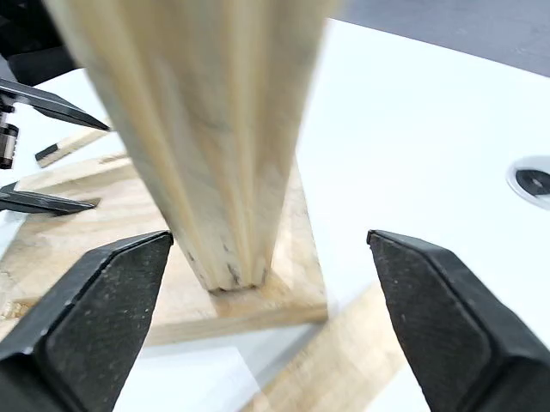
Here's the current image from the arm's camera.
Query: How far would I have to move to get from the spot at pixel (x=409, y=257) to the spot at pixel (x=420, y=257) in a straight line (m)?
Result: About 0.005 m, straight-line.
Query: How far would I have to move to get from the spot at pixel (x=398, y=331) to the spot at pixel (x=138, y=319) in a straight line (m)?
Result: About 0.078 m, straight-line.
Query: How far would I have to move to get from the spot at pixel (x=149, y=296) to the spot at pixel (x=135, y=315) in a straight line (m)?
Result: About 0.009 m, straight-line.
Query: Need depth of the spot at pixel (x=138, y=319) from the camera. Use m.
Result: The spot at pixel (x=138, y=319) sits about 0.078 m away.
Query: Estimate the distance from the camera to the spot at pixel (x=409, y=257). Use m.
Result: Close to 0.073 m.
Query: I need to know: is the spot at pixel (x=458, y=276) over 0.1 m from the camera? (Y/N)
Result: N
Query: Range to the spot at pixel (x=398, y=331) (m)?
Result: It's 0.079 m away.
